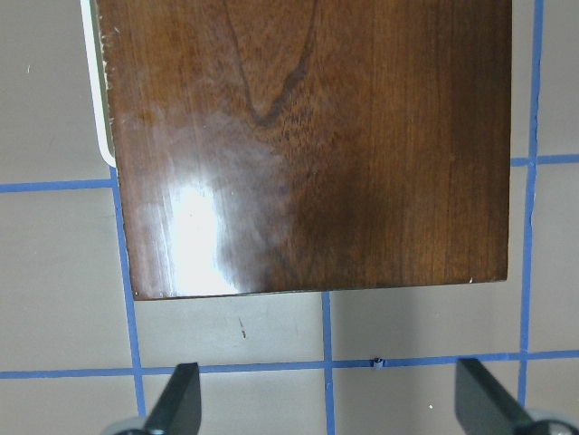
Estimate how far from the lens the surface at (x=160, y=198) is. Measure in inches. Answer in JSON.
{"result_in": 10.9}

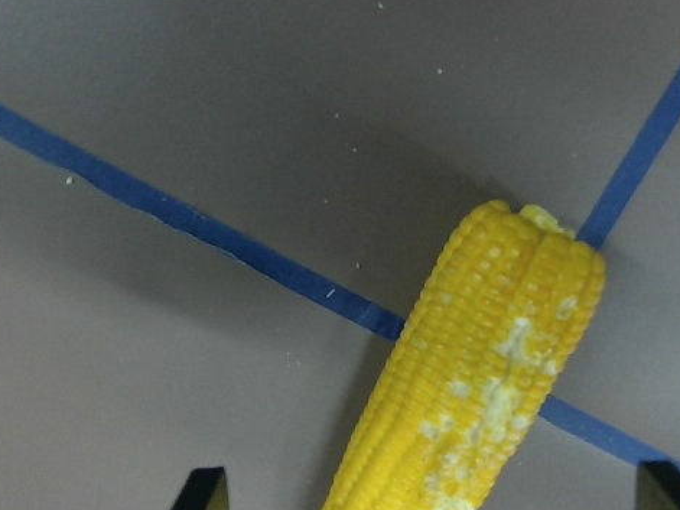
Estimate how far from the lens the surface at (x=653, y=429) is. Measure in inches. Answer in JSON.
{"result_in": 9.9}

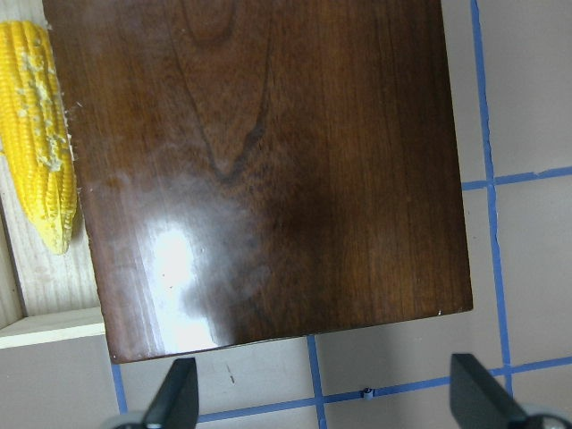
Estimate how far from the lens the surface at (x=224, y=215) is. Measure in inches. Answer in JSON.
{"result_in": 11.0}

